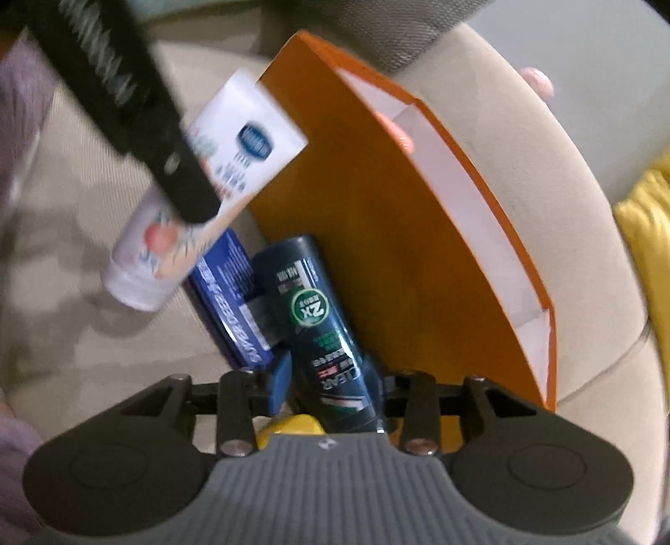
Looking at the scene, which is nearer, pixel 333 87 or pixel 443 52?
pixel 333 87

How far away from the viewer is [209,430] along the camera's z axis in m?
0.133

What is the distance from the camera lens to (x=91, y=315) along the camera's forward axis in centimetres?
12.6

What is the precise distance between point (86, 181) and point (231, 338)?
0.137 meters

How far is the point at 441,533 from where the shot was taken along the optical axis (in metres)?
0.035

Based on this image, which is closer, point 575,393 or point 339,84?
point 339,84

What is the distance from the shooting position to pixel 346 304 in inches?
7.58

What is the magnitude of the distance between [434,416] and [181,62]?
0.362 metres

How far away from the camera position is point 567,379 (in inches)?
12.62

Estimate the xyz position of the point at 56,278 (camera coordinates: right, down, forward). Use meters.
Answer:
(-0.142, -0.003, 0.119)

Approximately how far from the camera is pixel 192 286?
173 mm

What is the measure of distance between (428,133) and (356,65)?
0.421 feet

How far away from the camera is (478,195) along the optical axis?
12.14 inches

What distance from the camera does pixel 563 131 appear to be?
322mm

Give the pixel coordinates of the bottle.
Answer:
(318,301)

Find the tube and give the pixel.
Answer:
(250, 138)

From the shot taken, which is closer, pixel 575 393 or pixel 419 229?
pixel 419 229

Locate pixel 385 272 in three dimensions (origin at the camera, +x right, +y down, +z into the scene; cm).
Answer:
(3.0, -0.6, 17.2)

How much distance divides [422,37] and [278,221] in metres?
0.345
